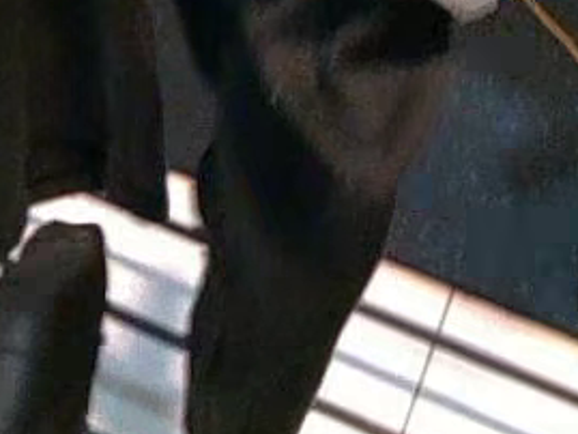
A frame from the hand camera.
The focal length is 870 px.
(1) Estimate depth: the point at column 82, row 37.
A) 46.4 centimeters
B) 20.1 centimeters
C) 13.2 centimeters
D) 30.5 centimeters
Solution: A)
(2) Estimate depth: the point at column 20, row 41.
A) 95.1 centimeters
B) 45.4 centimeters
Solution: B)
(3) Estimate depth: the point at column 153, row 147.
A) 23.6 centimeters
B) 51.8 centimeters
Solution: B)
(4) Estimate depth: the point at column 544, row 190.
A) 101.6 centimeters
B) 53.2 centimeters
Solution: A)
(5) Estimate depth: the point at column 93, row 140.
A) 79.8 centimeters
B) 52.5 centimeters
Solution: B)
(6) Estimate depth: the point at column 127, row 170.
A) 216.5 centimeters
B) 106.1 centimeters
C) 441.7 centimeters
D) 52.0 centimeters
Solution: D)
